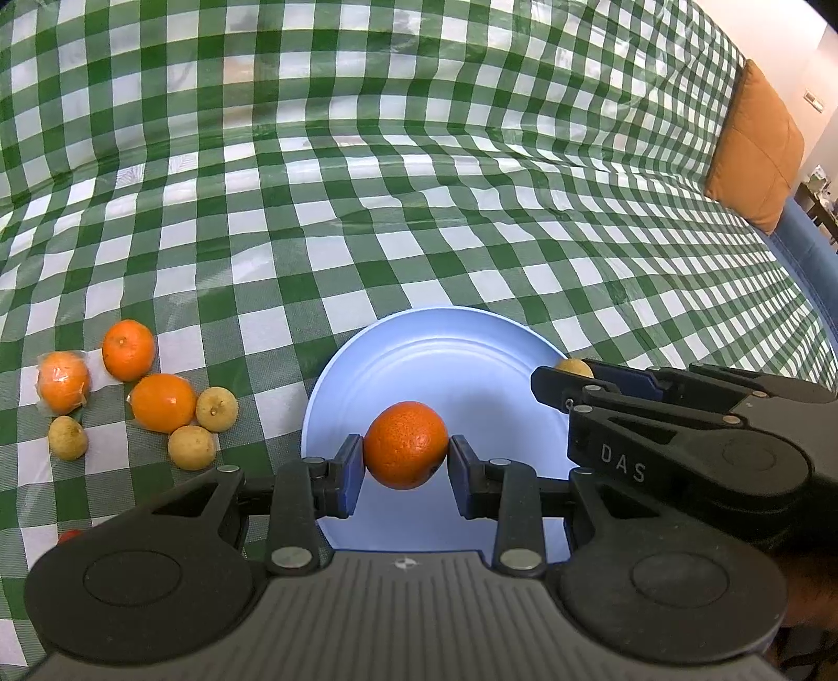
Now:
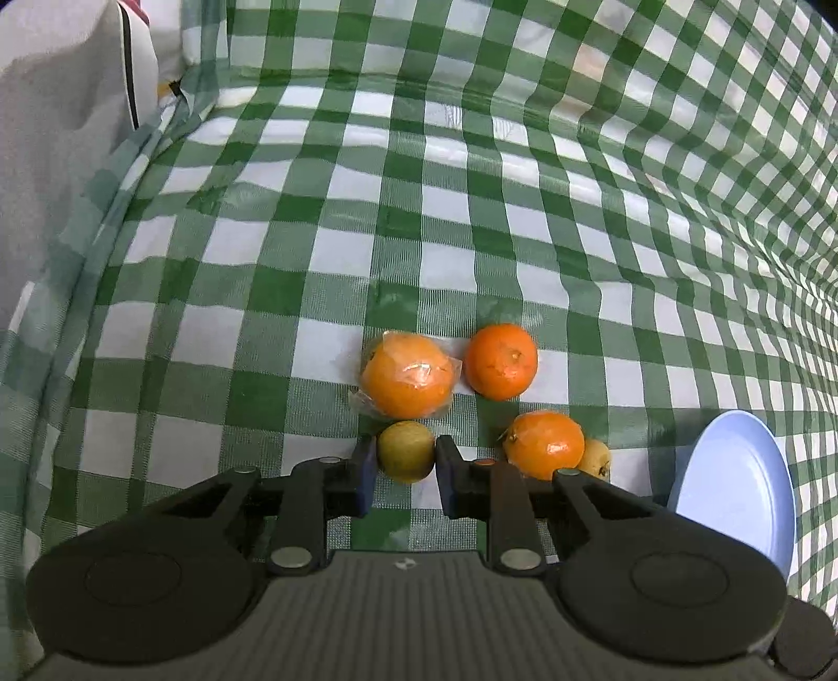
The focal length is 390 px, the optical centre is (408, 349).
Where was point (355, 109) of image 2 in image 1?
[69, 201]
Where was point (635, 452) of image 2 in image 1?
[284, 390]
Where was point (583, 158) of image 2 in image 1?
[251, 154]
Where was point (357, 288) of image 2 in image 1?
[49, 336]
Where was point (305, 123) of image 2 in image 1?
[34, 229]
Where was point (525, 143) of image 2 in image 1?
[195, 166]
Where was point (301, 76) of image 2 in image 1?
[37, 190]
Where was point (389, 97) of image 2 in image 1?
[93, 180]
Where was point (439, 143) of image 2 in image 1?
[117, 203]
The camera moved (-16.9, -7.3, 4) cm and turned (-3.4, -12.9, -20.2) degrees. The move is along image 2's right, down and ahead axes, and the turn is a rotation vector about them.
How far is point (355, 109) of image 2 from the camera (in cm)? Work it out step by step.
Same point in image 1: (69, 201)
Lens distortion: too large to triangulate
Depth ≈ 28.4 cm
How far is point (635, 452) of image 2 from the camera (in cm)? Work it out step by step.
Same point in image 1: (284, 390)
Lens distortion: too large to triangulate
Depth ≈ 21.0 cm
